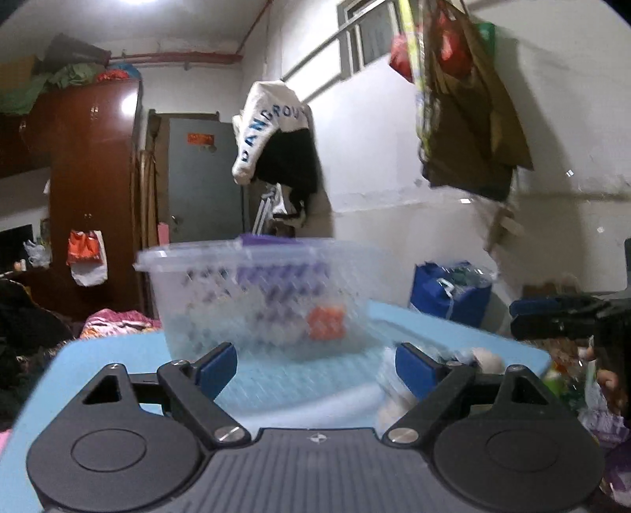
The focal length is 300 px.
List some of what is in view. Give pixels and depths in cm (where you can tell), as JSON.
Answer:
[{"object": "light blue table", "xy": [98, 362]}, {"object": "brown wardrobe", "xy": [94, 177], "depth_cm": 174.6}, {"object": "clear plastic basket", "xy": [256, 299]}]

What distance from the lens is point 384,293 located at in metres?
1.196

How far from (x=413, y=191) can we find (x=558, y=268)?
57.7 centimetres

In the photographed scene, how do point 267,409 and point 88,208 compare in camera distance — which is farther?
point 88,208

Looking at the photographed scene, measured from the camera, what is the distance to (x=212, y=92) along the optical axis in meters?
2.538

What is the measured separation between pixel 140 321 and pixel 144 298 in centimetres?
128.6

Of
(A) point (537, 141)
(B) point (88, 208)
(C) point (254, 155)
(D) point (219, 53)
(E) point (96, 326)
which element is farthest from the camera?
(D) point (219, 53)

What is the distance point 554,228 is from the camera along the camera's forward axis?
22.20 inches

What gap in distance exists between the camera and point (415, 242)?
1014 mm

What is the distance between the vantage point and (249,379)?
0.281 meters

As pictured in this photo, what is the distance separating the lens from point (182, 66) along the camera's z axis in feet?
7.573

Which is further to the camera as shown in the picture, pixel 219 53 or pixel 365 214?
pixel 219 53

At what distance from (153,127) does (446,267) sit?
288.9cm

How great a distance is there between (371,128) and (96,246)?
6.856ft

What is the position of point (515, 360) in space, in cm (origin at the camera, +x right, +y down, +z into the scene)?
(24.4, 9.8, 28.6)

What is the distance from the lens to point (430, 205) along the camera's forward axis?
36.56 inches

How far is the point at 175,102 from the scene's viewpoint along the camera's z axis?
93.50 inches

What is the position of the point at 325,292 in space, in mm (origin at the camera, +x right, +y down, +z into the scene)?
(11, 13, 317)
